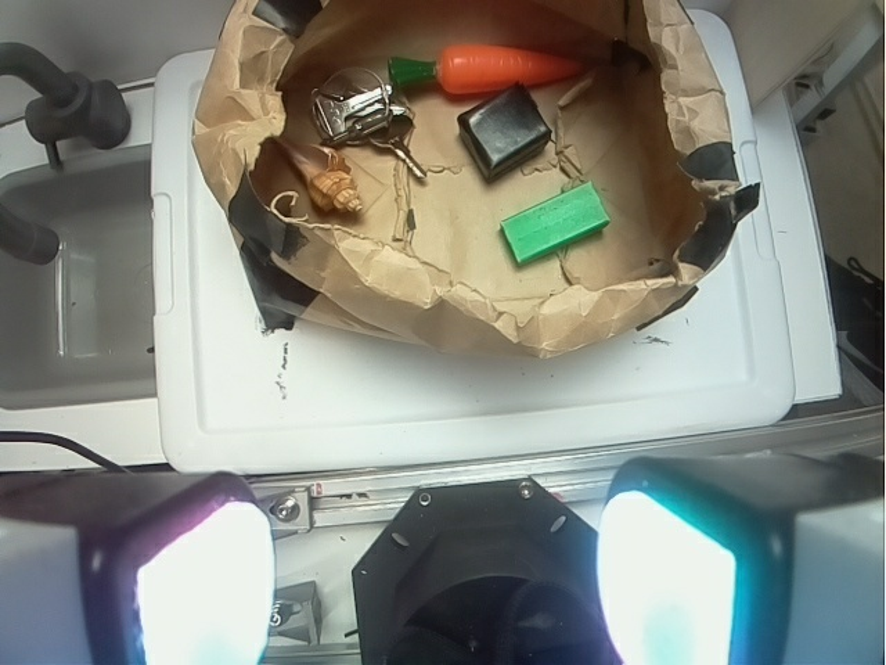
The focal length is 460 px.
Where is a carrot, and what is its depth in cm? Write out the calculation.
Pixel: (468, 68)
Endpoints: (389, 69), (583, 69)
Size in pixels = 583 − 389 = 194 px
True size ≈ 13.0 cm
Depth = focal length × true size / size in pixels = 460 × 13.0 / 194 = 30.8 cm
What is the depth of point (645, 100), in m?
0.285
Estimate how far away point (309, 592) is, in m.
0.275
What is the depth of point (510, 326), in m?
0.197
